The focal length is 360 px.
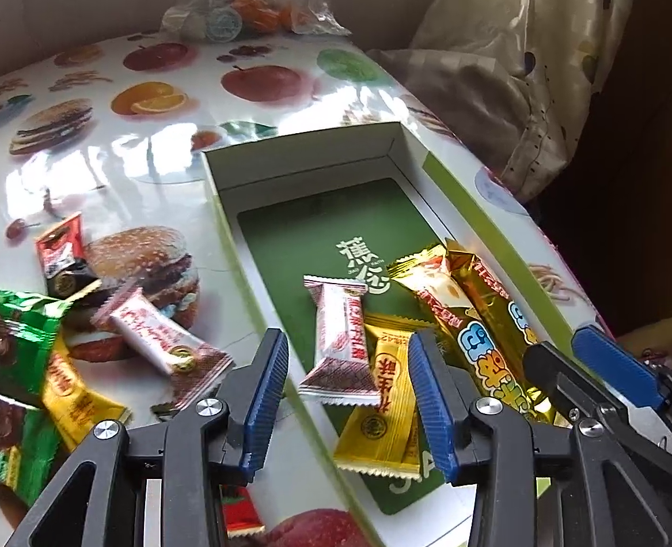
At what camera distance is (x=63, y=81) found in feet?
0.91

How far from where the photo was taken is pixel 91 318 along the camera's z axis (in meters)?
0.15

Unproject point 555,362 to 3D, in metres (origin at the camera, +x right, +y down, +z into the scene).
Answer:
(0.088, 0.037, 0.120)

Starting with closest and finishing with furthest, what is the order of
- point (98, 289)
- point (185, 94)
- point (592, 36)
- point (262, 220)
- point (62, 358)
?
point (62, 358), point (98, 289), point (262, 220), point (185, 94), point (592, 36)

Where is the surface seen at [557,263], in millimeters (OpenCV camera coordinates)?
(178, -6, 245)

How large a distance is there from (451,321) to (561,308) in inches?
4.43

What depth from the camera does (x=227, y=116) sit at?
0.27m

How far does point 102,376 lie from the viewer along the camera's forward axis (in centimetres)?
14.7

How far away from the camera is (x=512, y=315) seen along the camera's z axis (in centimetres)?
18.0

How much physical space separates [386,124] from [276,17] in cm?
27.8

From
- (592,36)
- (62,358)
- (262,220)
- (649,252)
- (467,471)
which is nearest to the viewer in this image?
(467,471)

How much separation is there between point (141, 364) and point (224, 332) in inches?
1.88

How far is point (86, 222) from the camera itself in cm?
19.1

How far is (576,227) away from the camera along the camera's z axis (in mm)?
742

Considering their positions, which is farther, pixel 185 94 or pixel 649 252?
pixel 649 252

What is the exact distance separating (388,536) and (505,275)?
0.537 feet

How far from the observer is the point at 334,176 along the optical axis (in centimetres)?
24.4

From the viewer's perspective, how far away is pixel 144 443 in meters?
0.07

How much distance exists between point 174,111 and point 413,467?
0.32m

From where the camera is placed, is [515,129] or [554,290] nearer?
[554,290]

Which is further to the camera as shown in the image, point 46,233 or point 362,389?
point 46,233

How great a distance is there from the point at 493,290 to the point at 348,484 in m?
0.13

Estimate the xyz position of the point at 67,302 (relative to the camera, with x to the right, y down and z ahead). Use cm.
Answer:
(-14.3, 1.8, 15.0)
